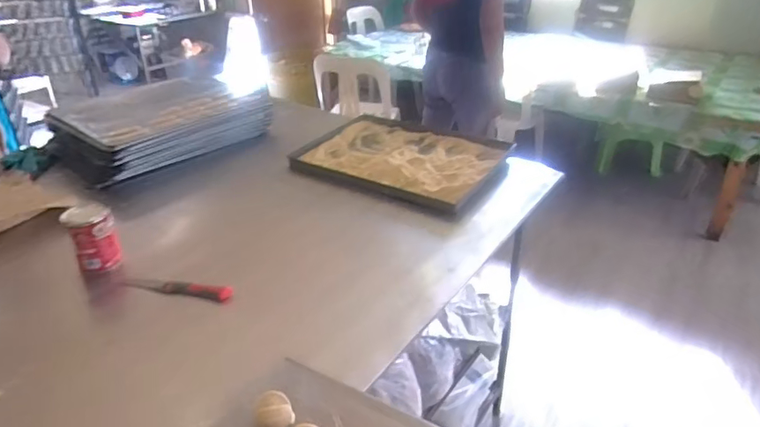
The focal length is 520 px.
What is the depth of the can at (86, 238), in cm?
90.2
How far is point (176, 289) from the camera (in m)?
0.849
